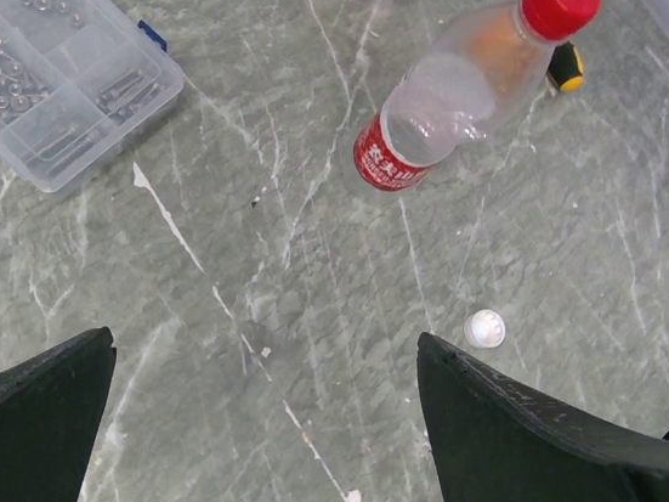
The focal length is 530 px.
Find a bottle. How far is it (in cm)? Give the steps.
Location: (470, 83)
Opposite edges: (431, 46), (513, 114)
Apparent span = √((513 − 431)² + (114 − 46)²) = 107 px
True span ≈ 6.3 cm
Distance = focal length × true span / apparent span = 530 × 6.3 / 107 = 31.2 cm
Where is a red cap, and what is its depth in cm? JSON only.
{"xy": [545, 13], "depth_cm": 24.4}
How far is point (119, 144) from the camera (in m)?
0.379
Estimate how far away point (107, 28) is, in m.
0.384
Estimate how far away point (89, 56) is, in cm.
37.9
